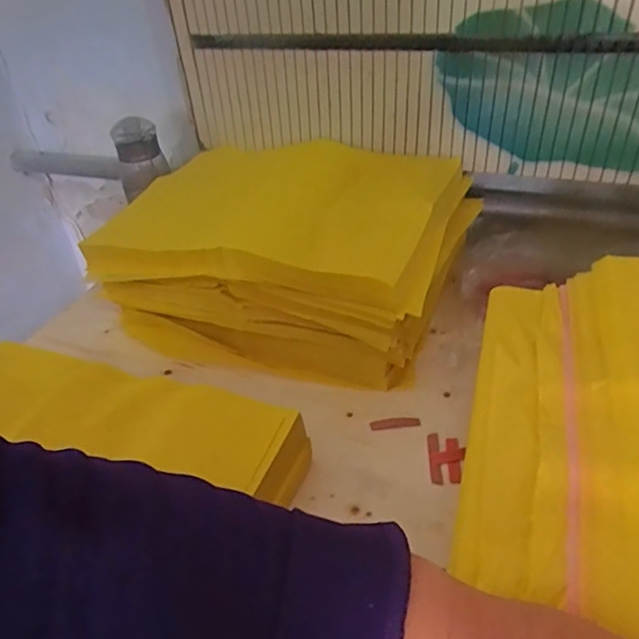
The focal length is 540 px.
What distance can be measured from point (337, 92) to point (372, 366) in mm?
368

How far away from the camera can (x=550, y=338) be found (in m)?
0.383

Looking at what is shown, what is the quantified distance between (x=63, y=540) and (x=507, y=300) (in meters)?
0.353

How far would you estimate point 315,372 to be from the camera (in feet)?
1.895

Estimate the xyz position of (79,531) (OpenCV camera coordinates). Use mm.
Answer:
(-100, 88, 225)

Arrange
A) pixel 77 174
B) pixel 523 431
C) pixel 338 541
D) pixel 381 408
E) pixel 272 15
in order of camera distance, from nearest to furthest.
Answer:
pixel 338 541
pixel 523 431
pixel 381 408
pixel 272 15
pixel 77 174

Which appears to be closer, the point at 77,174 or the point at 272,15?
the point at 272,15

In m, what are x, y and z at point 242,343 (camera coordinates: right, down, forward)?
(-0.087, 0.028, 0.615)

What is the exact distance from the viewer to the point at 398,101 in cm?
66.5

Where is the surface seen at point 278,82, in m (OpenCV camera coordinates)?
(-0.054, -0.318, 0.726)

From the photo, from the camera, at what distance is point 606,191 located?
705mm

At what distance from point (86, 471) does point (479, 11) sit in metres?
0.585

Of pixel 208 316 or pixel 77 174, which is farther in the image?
pixel 77 174

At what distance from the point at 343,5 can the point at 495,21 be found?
0.177m

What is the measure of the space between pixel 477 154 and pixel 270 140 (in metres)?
0.293

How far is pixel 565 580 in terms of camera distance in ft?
0.852

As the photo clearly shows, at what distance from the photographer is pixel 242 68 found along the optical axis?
0.735m

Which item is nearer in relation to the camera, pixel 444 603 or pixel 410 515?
pixel 444 603

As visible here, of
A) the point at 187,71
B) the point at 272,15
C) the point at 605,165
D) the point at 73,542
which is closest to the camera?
the point at 73,542

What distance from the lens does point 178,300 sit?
0.610m

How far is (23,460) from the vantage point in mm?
242

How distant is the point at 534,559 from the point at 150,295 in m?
0.486

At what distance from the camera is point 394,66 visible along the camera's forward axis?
25.38 inches
